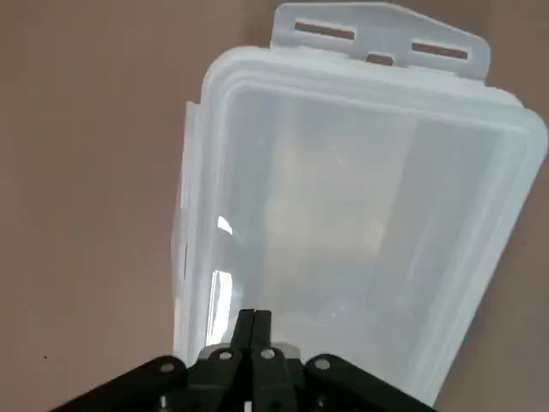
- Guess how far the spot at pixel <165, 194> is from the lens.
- 283mm
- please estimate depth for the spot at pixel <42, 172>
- 278mm
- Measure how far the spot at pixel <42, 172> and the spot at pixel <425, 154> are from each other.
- 309mm
